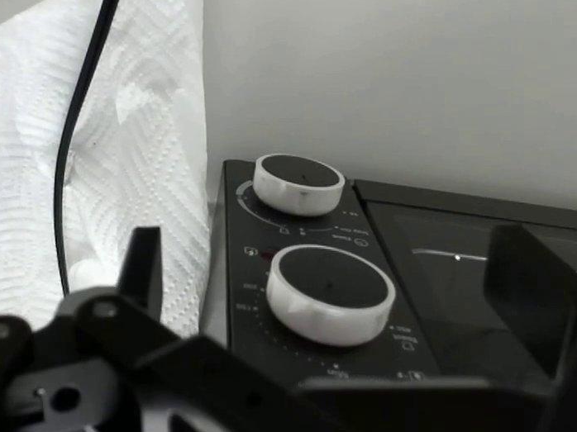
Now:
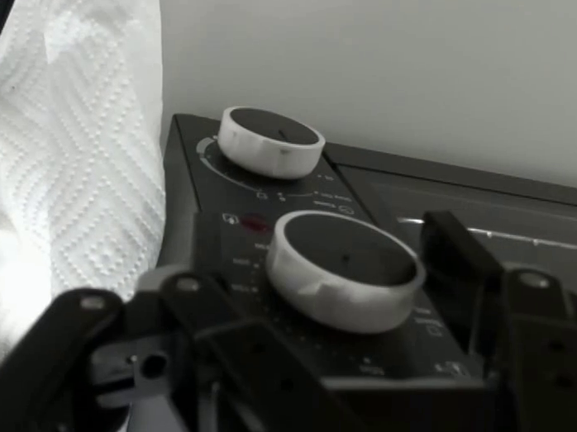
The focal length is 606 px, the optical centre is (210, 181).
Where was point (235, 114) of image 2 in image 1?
[266, 162]
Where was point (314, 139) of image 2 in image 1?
[334, 181]
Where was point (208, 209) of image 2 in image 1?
[234, 244]
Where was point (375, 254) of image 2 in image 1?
[355, 282]
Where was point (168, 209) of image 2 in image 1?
[212, 242]
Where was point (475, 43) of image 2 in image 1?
[510, 83]
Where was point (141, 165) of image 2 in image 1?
[188, 207]
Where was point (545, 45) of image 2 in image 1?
out of view
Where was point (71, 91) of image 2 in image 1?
[134, 147]
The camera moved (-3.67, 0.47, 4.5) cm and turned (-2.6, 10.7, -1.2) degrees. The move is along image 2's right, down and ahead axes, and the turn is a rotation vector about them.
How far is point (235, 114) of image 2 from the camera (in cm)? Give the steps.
Same point in image 1: (266, 162)
Lens distortion: small
Corrected for the turn = (266, 162) rotated by (2.6, -10.7, 1.2) degrees = (153, 134)
Disparity in x = 153 − 235 = -82 px
Pixels from centre = 153 − 210 = -57 px
Depth = (focal length × move right − pixels from centre × move ahead) / disparity = (606 × (-3.67) − (-57) × 4.5) / (-82) = (-2224.02 − (-256.5)) / (-82) = -1967.52 / (-82) = 24.0 cm
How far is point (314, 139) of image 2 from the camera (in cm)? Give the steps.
Same point in image 1: (334, 181)
Lens distortion: small
Corrected for the turn = (334, 181) rotated by (2.6, -10.7, 1.2) degrees = (219, 155)
Disparity in x = 219 − 314 = -95 px
Pixels from centre = 219 − 210 = 9 px
Depth = (focal length × move right − pixels from centre × move ahead) / disparity = (606 × (-3.67) − 9 × 4.5) / (-95) = (-2224.02 − 40.5) / (-95) = -2264.52 / (-95) = 23.8 cm
